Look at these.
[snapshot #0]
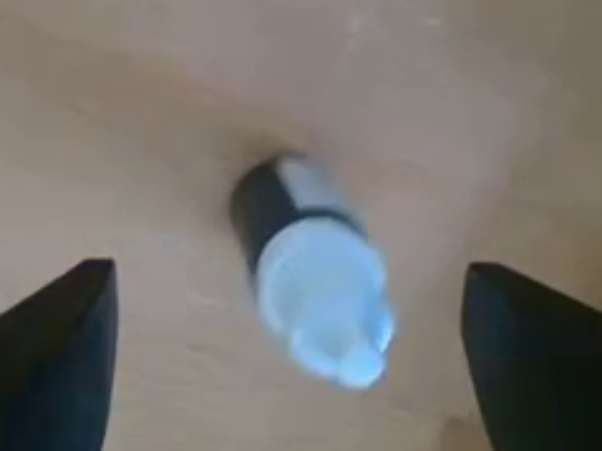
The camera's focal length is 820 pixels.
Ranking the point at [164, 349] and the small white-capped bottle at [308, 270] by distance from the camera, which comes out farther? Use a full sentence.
Of the point at [164, 349] and the small white-capped bottle at [308, 270], the more remote from the camera is the point at [164, 349].
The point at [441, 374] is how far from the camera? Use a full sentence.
Relative to the camera, the point at [441, 374] sits at a depth of 0.17 meters.
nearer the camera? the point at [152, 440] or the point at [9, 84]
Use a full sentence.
Of the point at [152, 440] and the point at [9, 84], the shallower in depth is the point at [9, 84].
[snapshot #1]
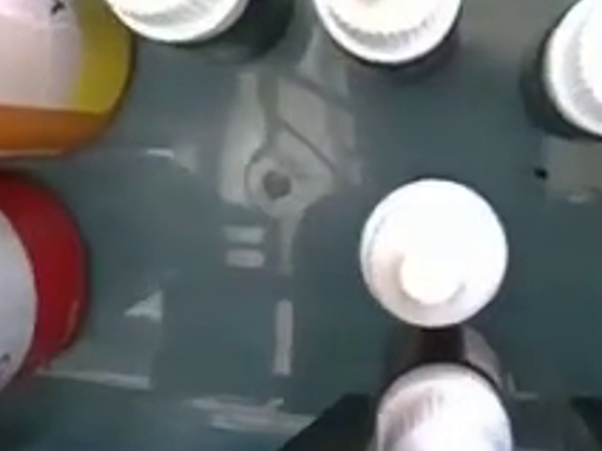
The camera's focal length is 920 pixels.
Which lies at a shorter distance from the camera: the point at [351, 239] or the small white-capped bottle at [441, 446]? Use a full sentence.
Between the small white-capped bottle at [441, 446] and the point at [351, 239], the nearer to the camera turns out to be the small white-capped bottle at [441, 446].
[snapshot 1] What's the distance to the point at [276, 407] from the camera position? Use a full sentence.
The camera is separated from the point at [276, 407] by 0.15 meters.
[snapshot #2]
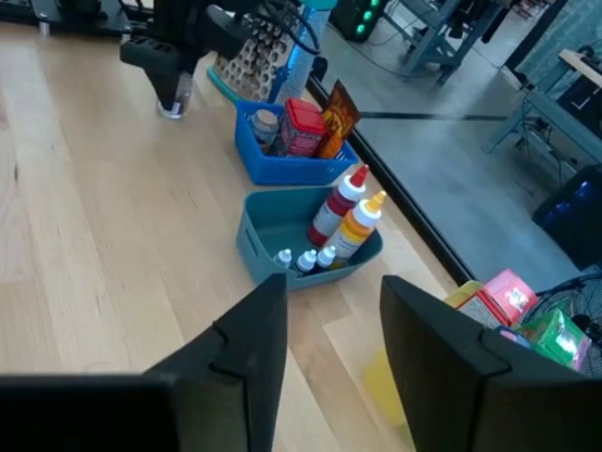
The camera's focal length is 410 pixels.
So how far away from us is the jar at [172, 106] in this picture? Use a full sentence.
The jar at [172, 106] has a depth from the camera of 0.53 meters.
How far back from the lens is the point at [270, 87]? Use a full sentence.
As far as I can tell, the point at [270, 87] is 0.62 meters from the camera.
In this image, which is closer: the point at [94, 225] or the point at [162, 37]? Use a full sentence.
Comparing how far the point at [94, 225] and the point at [162, 37] are from the camera, the nearer is the point at [94, 225].
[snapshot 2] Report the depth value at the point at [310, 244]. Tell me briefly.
The point at [310, 244] sits 0.50 meters from the camera.
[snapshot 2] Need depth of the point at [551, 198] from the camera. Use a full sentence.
From where the picture was taken, the point at [551, 198] is about 2.67 meters away.
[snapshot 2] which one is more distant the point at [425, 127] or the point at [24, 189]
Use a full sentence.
Out of the point at [425, 127] and the point at [24, 189], the one further from the camera is the point at [425, 127].
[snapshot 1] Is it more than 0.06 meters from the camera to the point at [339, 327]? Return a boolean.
true
